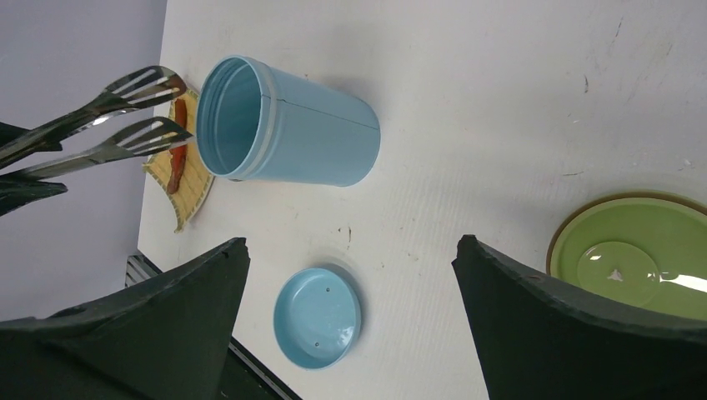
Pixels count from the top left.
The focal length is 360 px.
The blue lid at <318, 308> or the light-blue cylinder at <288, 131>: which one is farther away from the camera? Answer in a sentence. Between the blue lid at <318, 308> and the light-blue cylinder at <288, 131>, the greater distance from the camera belongs to the blue lid.
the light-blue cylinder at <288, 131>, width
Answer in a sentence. To grasp the light-blue cylinder at <288, 131>, the gripper must open about 9 cm.
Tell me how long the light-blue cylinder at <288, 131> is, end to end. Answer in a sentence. Tip to tip, the light-blue cylinder at <288, 131> measures about 18 cm.
